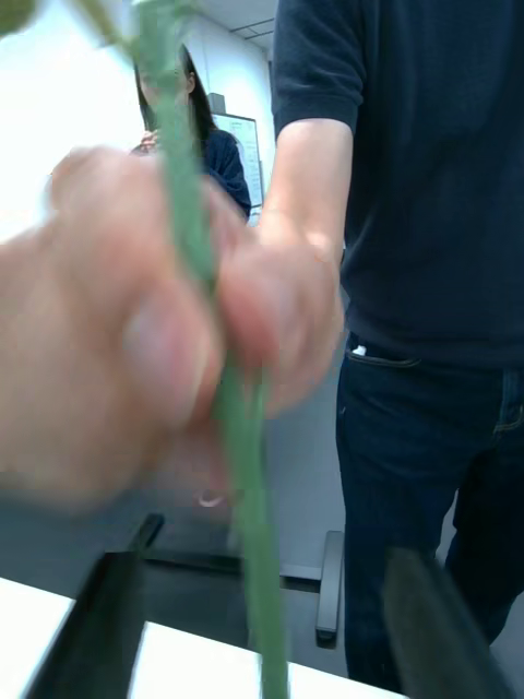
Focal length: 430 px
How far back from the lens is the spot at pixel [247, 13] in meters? That's 4.07 m.
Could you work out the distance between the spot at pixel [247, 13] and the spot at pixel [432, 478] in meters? It's about 4.86 m.
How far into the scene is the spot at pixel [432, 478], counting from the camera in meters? Depth: 0.66 m.
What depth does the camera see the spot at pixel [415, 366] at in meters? About 0.59 m from the camera.
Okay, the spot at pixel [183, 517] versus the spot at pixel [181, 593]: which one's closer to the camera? The spot at pixel [181, 593] is the nearer one.
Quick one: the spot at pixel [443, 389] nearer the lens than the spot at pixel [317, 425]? yes
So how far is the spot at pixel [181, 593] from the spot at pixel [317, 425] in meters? The distance is about 1.08 m.
